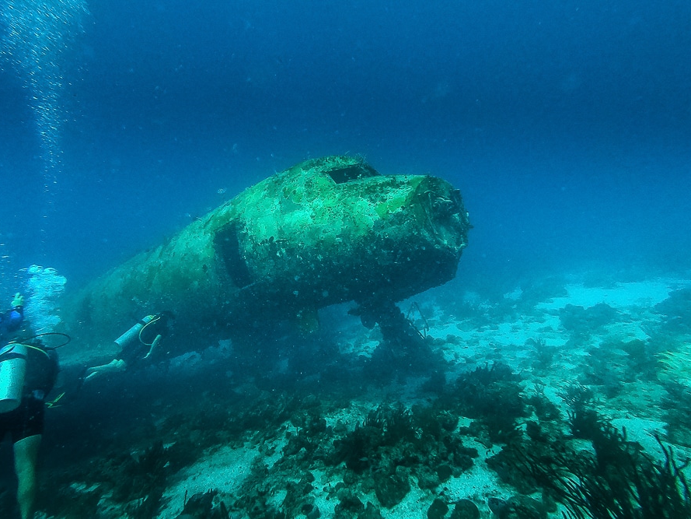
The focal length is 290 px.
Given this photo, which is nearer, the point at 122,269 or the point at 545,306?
the point at 122,269

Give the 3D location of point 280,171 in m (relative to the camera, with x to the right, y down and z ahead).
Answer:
(-1.59, -2.11, 6.92)

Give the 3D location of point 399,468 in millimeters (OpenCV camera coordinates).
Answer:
(671, 2641, 3780)

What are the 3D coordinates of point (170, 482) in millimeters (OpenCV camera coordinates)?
(-2694, 3395, 4335)

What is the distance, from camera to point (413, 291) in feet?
23.2

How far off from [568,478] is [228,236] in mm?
7074

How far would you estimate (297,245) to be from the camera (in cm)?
574

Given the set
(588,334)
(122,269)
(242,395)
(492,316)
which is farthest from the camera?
(492,316)

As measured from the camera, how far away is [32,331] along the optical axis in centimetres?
711

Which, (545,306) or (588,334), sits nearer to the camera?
(588,334)

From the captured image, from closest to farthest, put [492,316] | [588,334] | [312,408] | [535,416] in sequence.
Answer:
[535,416]
[312,408]
[588,334]
[492,316]

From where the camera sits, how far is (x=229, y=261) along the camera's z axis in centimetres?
699

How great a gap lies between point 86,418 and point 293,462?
5879 mm

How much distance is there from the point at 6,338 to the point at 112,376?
2811mm

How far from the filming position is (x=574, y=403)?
5.99m

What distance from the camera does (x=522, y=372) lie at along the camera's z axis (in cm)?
945

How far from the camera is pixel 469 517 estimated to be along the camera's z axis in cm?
304

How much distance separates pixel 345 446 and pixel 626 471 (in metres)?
3.21

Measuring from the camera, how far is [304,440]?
4.68 meters

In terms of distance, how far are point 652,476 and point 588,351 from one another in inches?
378

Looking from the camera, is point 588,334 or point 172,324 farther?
point 588,334

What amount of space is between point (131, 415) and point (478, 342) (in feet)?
43.1

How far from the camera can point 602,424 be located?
14.8 ft
